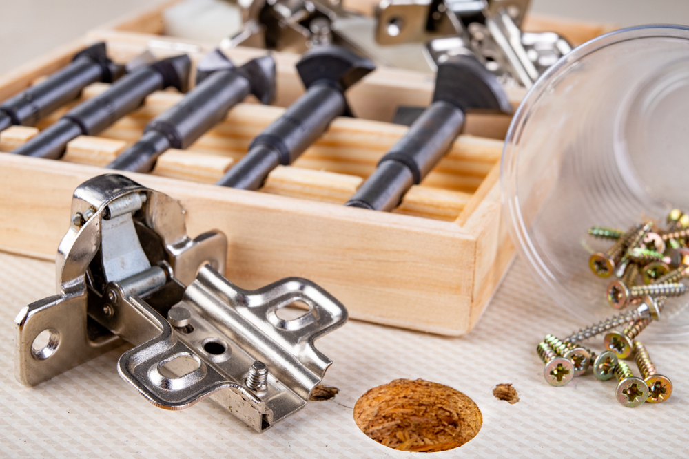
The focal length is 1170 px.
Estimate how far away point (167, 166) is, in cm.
36.9
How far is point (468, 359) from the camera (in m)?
0.322
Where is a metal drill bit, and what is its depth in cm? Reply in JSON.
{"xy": [109, 107], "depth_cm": 39.5}
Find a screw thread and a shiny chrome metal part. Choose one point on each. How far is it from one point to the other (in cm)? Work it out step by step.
Screw thread: pixel (605, 325), depth: about 32.5 cm
Shiny chrome metal part: pixel (172, 312), depth: about 30.0 cm
Gap in the image plane: about 11.6 cm
Depth gap = 32.5 - 30.0 = 2.5 cm
Total distance = sqrt(gap in the image plane^2 + depth gap^2) = sqrt(11.6^2 + 2.5^2) = 11.9 cm
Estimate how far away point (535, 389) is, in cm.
31.0
